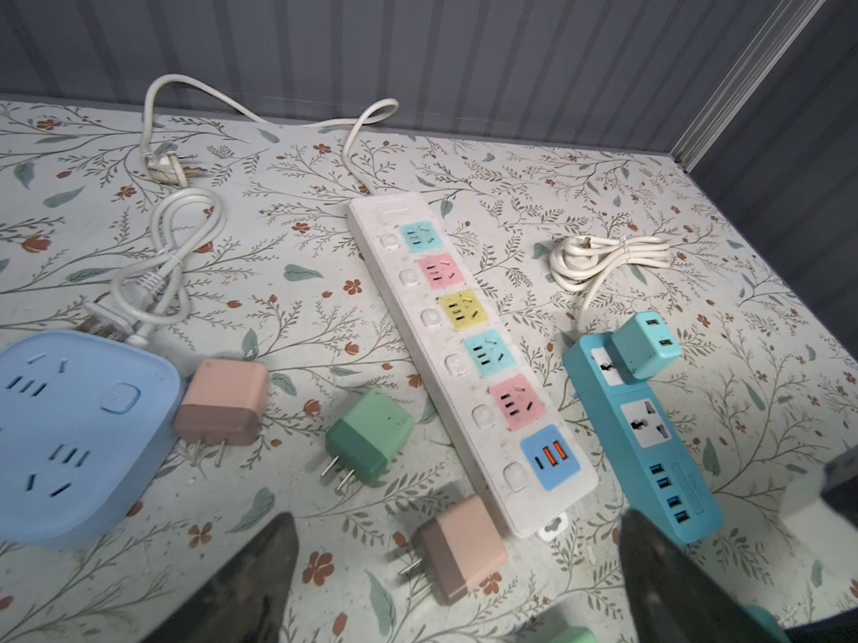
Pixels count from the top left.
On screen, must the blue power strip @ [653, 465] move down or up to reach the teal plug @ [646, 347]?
up

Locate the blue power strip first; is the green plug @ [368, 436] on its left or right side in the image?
left

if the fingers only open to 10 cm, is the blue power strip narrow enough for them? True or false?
True.

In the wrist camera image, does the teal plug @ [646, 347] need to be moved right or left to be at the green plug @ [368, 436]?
left

